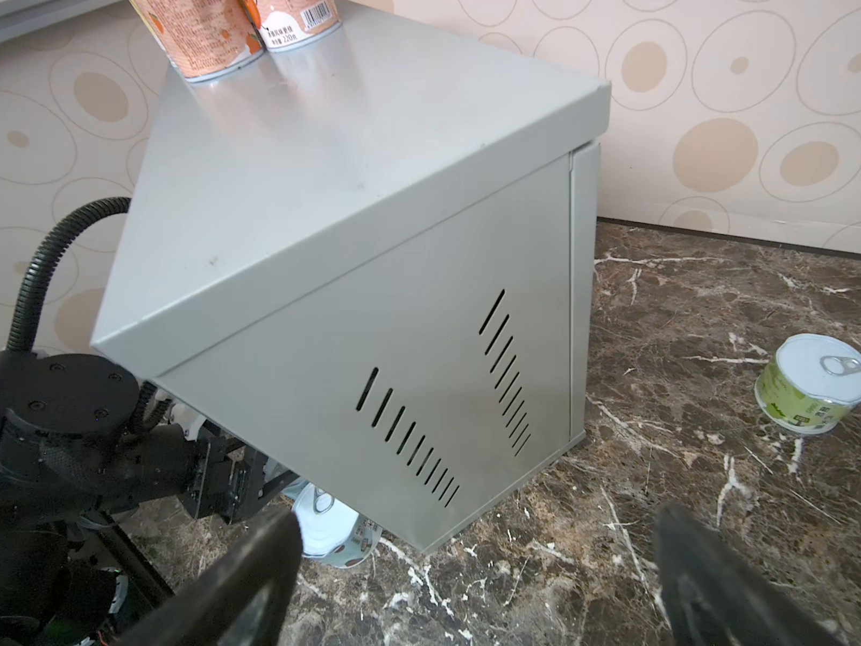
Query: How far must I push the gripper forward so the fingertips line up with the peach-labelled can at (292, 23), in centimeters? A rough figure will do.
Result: 33 cm along the approach axis.
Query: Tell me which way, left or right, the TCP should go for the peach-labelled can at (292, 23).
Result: It's left for the peach-labelled can at (292, 23).
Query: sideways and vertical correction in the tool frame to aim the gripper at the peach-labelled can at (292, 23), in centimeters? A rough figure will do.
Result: Go 16 cm to the left and 16 cm up.
